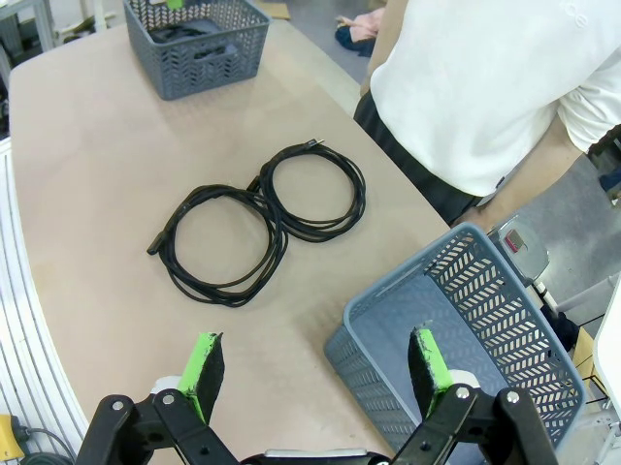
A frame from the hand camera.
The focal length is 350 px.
depth from camera for the surface at (375, 231)
520 millimeters
Where along the depth axis is the surface at (51, 127), counting from the camera?
486 millimeters
Measure how much further back the surface at (610, 261) is relative to the surface at (586, 342).
762 millimeters
Estimate how far from the lens the surface at (385, 346) is.
434 millimeters
Tell me the distance from the viewpoint to the surface at (434, 78).
494 millimeters
If you measured straight from the surface at (586, 342) to the surface at (68, 76) with a ruler, what would you get?
2158 millimeters
Report the depth value at the surface at (68, 76).
553 millimeters
